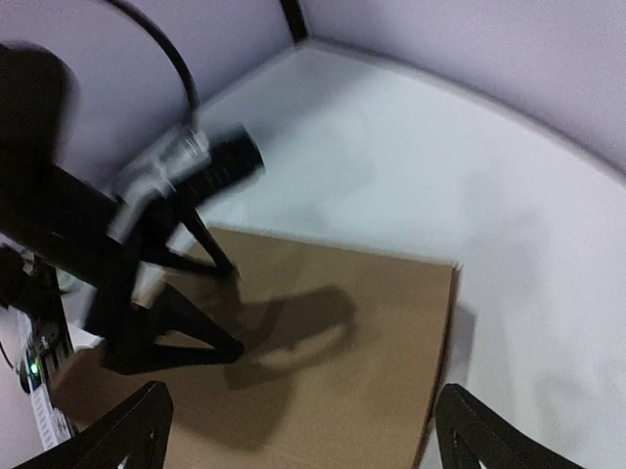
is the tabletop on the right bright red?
no, it's white
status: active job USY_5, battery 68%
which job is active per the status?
USY_5
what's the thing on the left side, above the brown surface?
a black robot gripper or arm
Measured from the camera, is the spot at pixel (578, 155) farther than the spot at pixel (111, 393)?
yes
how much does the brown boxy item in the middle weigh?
Can't tell its weight from a photo.
